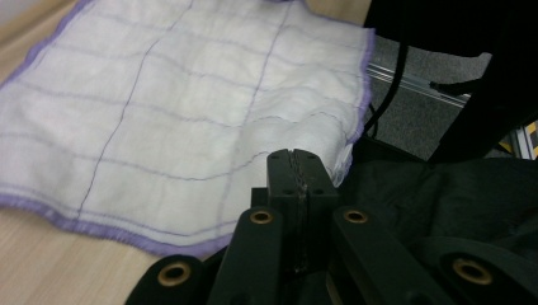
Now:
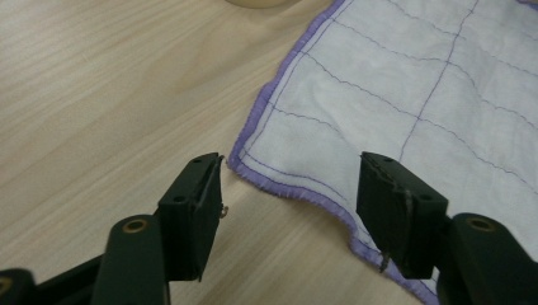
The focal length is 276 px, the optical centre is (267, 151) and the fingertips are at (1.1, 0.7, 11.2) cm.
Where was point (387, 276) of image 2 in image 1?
[98, 237]
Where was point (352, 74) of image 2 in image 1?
[67, 86]
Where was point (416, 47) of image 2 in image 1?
[132, 48]
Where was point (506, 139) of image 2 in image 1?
[204, 97]
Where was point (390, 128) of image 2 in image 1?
[102, 120]
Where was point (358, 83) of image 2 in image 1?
[72, 91]
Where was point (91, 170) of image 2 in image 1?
out of view
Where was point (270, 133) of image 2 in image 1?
out of view
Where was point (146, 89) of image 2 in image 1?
out of view
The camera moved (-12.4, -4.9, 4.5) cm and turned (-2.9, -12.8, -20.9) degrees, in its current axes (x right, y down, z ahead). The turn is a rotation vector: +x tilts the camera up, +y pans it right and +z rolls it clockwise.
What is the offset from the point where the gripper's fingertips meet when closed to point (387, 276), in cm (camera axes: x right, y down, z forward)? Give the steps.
Same point in image 1: (98, 237)
Lens distortion: small
With the camera's turn undone = (98, 237) rotated by (2.9, 12.8, 20.9) degrees = (159, 166)
Shift in x = 159 - 387 = -228 px
Pixels from centre = 159 - 267 = -108 px
Depth = (focal length * move right - pixels from centre * move ahead) / shift = (276 * (-12.4) - (-108) * 4.5) / (-228) = (-3422.4 - (-486)) / (-228) = -2936.4 / (-228) = 12.9 cm
Right of the camera = (x - centre x) * depth / focal length = (387 - 267) * 12.9 / 276 = 5.6 cm
Down from the camera = (y - centre y) * depth / focal length = (276 - 151) * 12.9 / 276 = 5.8 cm
Offset = (right, down, depth) - fingertips = (5.6, 5.8, 12.9) - (1.1, 0.7, 11.2) = (4.5, 5.1, 1.7) cm
Between the fingers? no
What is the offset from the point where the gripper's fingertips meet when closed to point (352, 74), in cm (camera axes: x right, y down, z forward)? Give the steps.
Same point in image 1: (67, 86)
Lens distortion: small
With the camera's turn undone = (67, 86) rotated by (2.9, 12.8, 20.9) degrees = (179, 29)
Shift in x = 179 - 352 = -173 px
Pixels from centre = 179 - 267 = -88 px
Depth = (focal length * move right - pixels from centre * move ahead) / shift = (276 * (-12.4) - (-88) * 4.5) / (-173) = (-3422.4 - (-396)) / (-173) = -3026.4 / (-173) = 17.5 cm
Right of the camera = (x - centre x) * depth / focal length = (352 - 267) * 17.5 / 276 = 5.4 cm
Down from the camera = (y - centre y) * depth / focal length = (74 - 151) * 17.5 / 276 = -4.9 cm
Offset = (right, down, depth) - fingertips = (5.4, -4.9, 17.5) - (1.1, 0.7, 11.2) = (4.3, -5.6, 6.3) cm
Between the fingers? no
